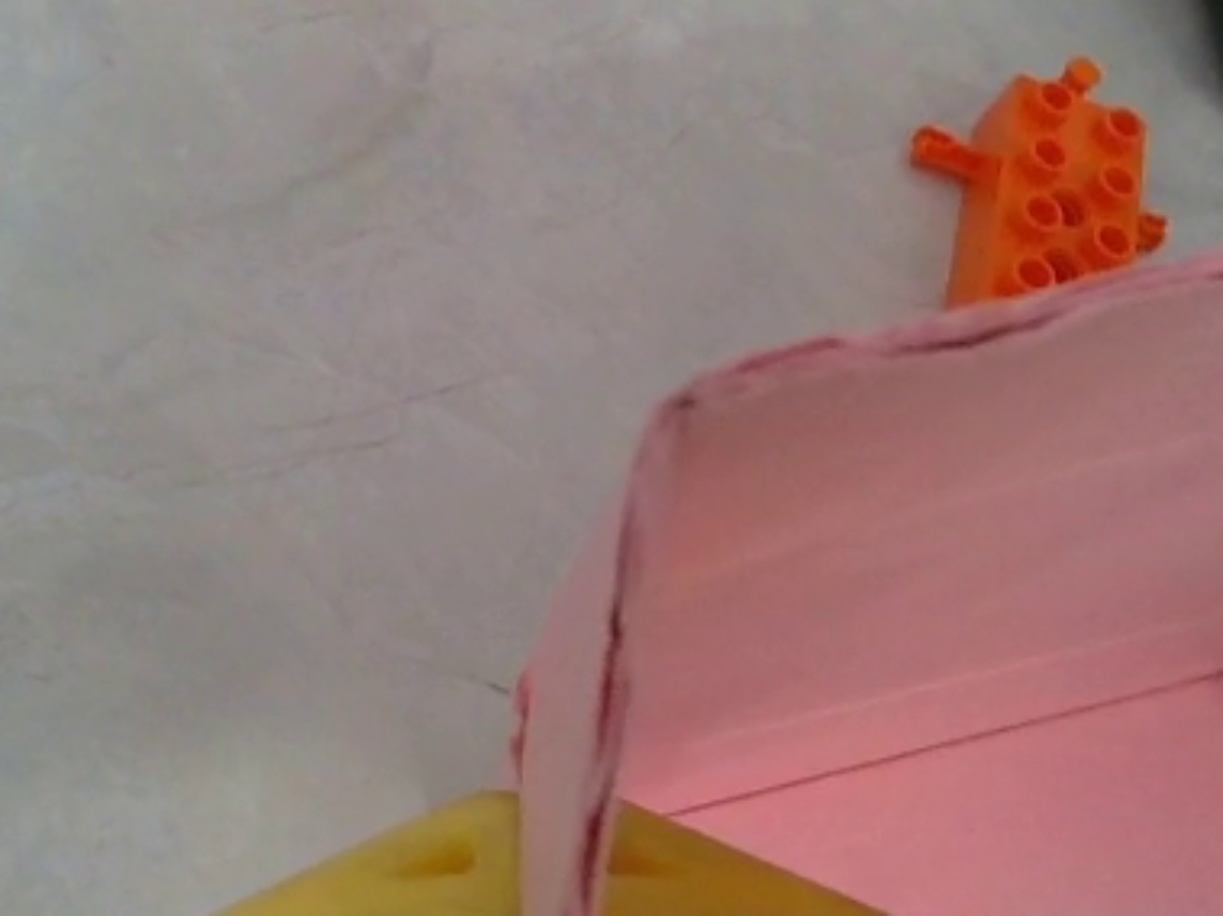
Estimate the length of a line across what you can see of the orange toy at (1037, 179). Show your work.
Actual span: about 4.1 cm
Edge pixels: (960, 199), (1145, 153)
Span in pixels = sqrt((1145 - 960)^2 + (199 - 153)^2) = 191 px
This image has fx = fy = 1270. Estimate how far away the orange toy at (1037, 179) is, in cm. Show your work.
Depth = focal length * actual span / span in pixels = 1270 * 4.1 / 191 = 27.3 cm
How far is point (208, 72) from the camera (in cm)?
25.9
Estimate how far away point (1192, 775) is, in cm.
23.1
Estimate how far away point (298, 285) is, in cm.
24.2
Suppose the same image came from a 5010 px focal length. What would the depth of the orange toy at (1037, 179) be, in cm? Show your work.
Depth = focal length * actual span / span in pixels = 5010 * 4.1 / 191 = 107.5 cm
